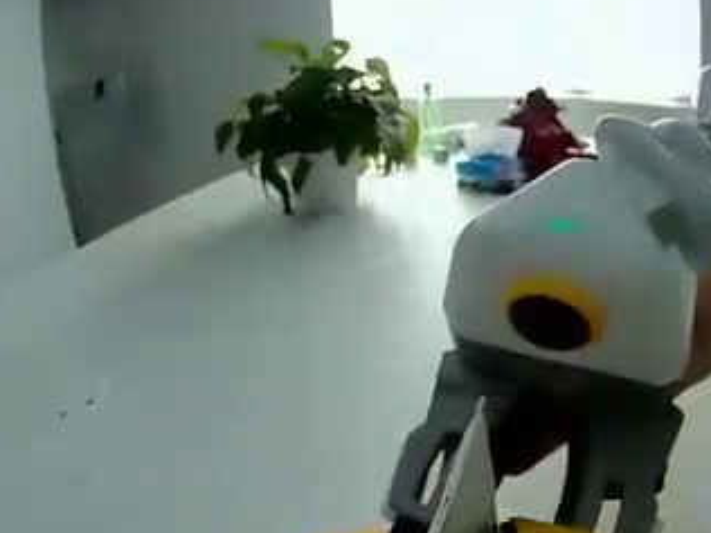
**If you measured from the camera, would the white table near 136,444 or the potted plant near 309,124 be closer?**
white table

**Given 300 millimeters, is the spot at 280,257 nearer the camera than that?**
No.

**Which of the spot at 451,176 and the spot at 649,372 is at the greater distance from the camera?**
spot at 451,176

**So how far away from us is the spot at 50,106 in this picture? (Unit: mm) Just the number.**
2953

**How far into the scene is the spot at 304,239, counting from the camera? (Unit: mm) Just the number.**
811

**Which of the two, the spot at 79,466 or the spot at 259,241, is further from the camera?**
spot at 259,241

